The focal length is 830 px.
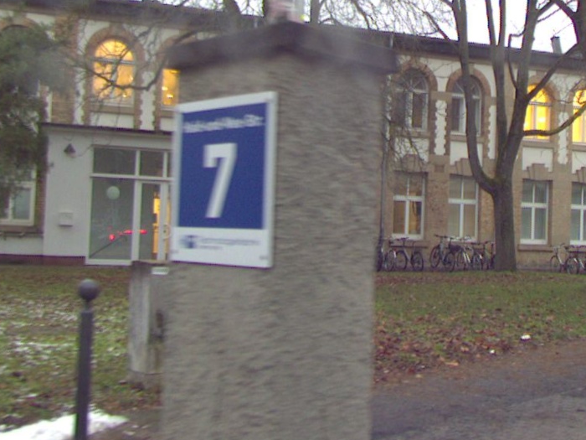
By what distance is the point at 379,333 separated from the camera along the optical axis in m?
9.49

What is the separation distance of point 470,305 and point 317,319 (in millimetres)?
3077

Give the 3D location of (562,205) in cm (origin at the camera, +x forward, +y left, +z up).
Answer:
(2975, -993, 49)

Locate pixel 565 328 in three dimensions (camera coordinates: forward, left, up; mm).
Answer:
(10462, -3505, -1330)

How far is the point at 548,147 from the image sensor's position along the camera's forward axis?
1168 inches

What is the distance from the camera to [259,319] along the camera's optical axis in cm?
1045

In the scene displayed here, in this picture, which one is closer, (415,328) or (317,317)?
(415,328)

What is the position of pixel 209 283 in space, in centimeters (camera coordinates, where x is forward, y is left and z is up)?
(1645, 158, -119)

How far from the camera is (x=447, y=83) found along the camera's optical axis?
93.7 feet

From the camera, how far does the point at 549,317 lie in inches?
457

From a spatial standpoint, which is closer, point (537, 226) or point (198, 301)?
point (198, 301)

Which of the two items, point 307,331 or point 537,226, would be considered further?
point 537,226

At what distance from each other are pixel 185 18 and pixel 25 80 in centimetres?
675

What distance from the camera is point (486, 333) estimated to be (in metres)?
9.50

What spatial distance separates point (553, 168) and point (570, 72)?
11.5 feet

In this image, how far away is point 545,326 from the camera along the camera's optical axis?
10.4 metres

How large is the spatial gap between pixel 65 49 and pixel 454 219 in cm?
1412

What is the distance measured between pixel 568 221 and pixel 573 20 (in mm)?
17993

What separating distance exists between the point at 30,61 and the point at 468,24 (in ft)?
38.1

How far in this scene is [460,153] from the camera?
28.8 meters

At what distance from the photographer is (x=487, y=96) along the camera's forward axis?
29.0m

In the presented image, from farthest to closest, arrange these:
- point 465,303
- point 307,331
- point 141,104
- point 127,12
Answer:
point 141,104
point 127,12
point 465,303
point 307,331

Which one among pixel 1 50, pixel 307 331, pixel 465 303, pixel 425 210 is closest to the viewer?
pixel 307 331
